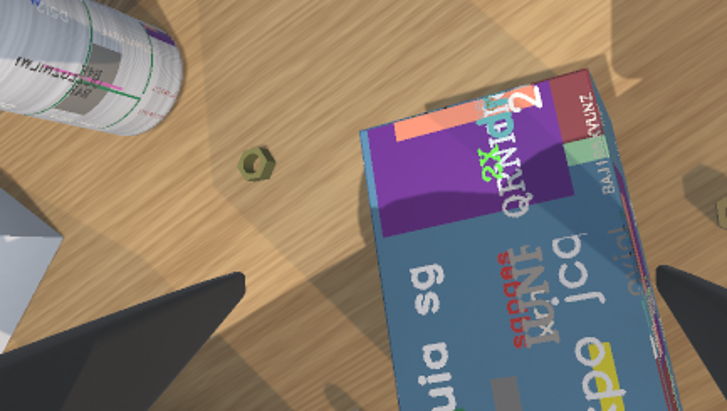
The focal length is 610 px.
**Question:** Of the box seen at (517,274) and the point at (368,379), which one is farther from the camera? Use a full sentence.
**Answer:** From the camera's viewpoint, the farther of the point at (368,379) and the box seen at (517,274) is the point at (368,379).

**Question:** How far does the point at (131,36) lie from the point of view of this shot? Use a full sentence.
**Answer:** From where the picture was taken, the point at (131,36) is about 26.9 cm away.

**Question:** Who is nearer to the camera, the point at (301,351) or the point at (422,151)? Use a full sentence.
**Answer:** Out of the point at (301,351) and the point at (422,151), closest to the camera is the point at (422,151).

**Question:** At what distance from the camera does the point at (277,32) appear? Use a full sentence.
**Answer:** The estimated depth of the point at (277,32) from the camera is 27.5 cm.

**Question:** Estimate depth: the point at (462,197). Use a full sentence.
**Answer:** The point at (462,197) sits 15.7 cm from the camera.

**Question:** How far does the camera sit from the point at (333,14)? Use a full sentence.
**Answer:** The z-distance from the camera to the point at (333,14) is 26.2 cm.

**Question:** Estimate the real-world distance between the point at (131,36) and the point at (301,351). Use a full sentence.
**Answer:** From the point at (131,36) to the point at (301,351) it is 14.8 cm.

